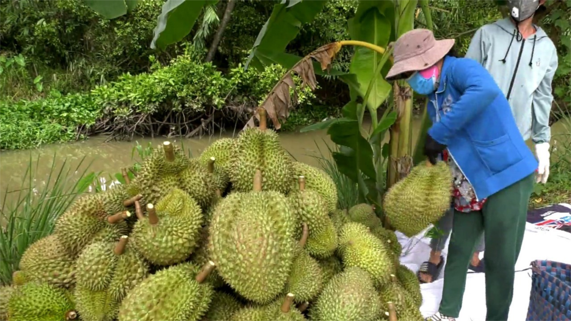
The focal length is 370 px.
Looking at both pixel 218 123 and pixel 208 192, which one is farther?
pixel 218 123

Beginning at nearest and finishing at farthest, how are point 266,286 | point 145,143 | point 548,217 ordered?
point 266,286 → point 548,217 → point 145,143

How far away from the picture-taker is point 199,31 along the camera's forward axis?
6910 millimetres

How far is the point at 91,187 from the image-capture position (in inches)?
122

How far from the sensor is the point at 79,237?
1.17 m

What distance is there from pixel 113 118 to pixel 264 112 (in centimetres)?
636

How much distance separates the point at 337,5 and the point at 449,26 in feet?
7.49

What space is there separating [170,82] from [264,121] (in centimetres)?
576

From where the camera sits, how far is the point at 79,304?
107 centimetres

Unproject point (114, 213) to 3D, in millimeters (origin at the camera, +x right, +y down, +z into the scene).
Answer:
(-581, 180, 1249)

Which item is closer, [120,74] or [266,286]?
[266,286]

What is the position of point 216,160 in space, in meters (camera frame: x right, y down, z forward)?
(-0.28, 0.00, 1.50)

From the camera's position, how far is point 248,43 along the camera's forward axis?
810 centimetres

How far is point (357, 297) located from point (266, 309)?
0.27 metres

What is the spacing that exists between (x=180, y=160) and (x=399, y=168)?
3.64 ft

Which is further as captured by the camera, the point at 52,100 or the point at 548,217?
the point at 52,100

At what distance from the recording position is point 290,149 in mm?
6855

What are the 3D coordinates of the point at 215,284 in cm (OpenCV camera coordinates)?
(-21, 38, 112)

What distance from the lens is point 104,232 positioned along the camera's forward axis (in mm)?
1193

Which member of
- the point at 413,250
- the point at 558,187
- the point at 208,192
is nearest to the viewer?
the point at 208,192

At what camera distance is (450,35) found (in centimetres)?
528

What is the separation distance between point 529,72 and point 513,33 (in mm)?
228

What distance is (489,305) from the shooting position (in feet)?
5.75
